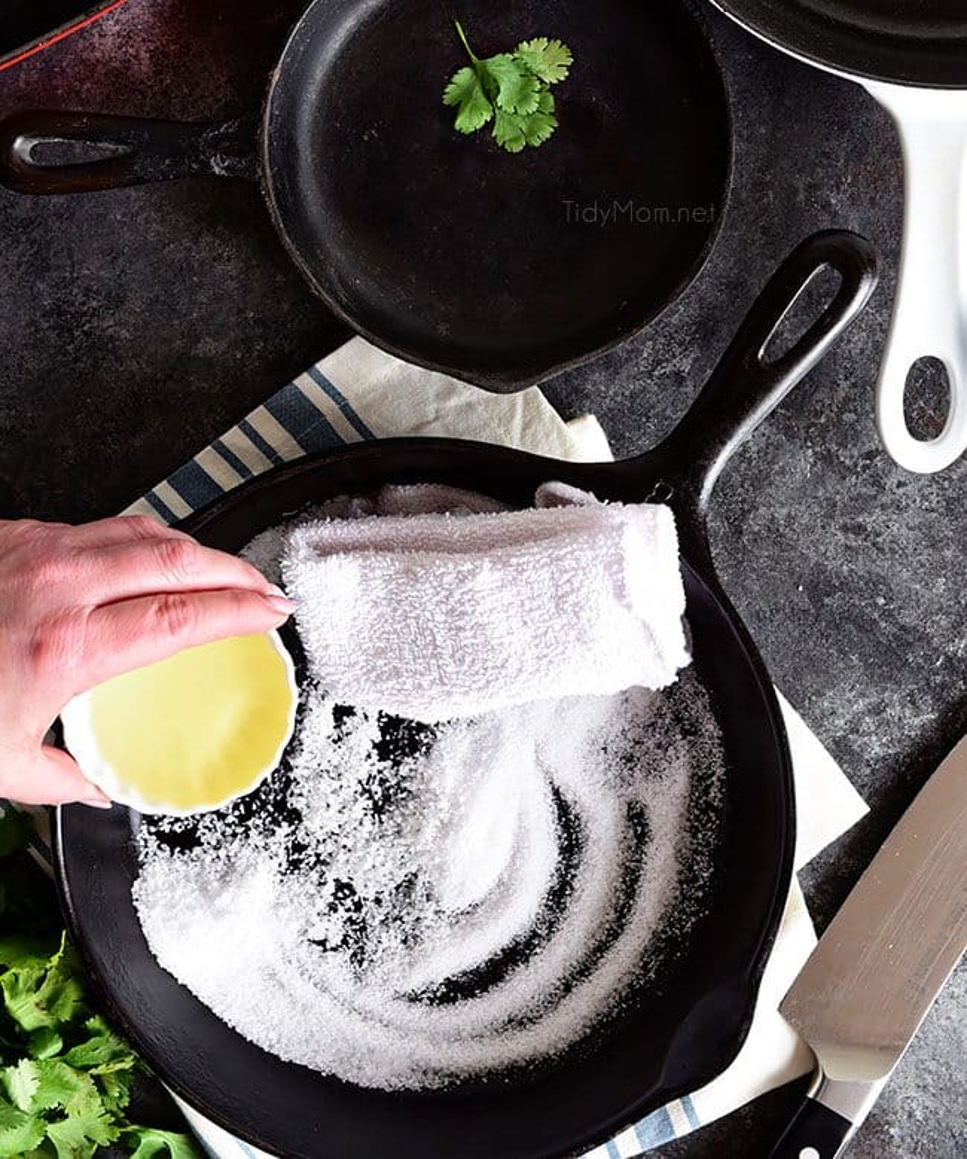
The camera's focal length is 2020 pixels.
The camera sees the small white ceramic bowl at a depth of 0.740m.
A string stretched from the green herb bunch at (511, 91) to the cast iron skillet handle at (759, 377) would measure 0.158m.
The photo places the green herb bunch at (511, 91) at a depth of 0.793m.
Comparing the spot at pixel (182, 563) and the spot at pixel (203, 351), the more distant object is the spot at pixel (203, 351).
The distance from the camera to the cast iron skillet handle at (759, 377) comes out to 0.741m.
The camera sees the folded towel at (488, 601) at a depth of 0.734m.
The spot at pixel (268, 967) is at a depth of 0.780m.
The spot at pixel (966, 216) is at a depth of 0.774m.
